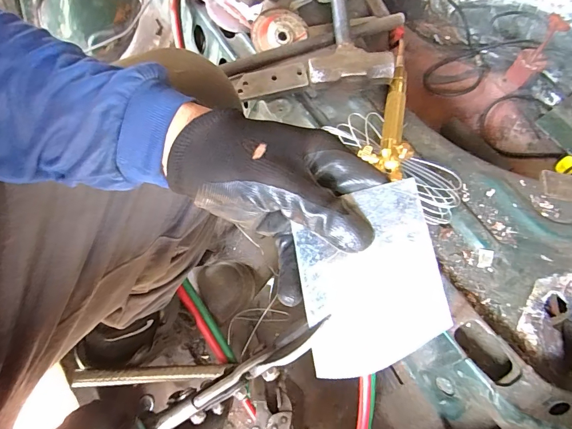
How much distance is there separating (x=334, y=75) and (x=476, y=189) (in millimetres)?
263

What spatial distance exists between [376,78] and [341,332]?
45.8cm

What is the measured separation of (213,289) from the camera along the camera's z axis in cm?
65.0

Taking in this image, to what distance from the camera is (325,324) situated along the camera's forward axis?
9.69 inches

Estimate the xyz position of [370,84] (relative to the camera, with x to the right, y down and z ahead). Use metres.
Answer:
(0.133, -0.203, 0.599)

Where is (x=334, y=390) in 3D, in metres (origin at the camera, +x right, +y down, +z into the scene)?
(0.075, 0.272, 0.591)

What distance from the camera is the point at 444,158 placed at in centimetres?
56.5

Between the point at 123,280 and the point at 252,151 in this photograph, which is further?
the point at 123,280

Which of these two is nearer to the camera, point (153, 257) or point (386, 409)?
point (153, 257)

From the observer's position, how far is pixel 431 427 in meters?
0.494

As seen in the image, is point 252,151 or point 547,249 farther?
point 547,249

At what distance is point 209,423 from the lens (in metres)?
0.263

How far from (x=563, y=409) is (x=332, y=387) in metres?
0.317

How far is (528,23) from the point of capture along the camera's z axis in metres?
0.895

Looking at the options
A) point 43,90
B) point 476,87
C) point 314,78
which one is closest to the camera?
point 43,90

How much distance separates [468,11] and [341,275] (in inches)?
36.09

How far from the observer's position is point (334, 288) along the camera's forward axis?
9.85 inches

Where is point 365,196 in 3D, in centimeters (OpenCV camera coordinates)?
(5.1, -1.2, 24.6)

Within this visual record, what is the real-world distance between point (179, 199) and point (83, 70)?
138 mm

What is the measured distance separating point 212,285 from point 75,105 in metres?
0.436

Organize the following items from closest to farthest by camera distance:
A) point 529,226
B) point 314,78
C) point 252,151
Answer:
1. point 252,151
2. point 529,226
3. point 314,78

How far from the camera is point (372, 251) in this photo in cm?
24.2

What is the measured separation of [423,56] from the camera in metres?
0.850
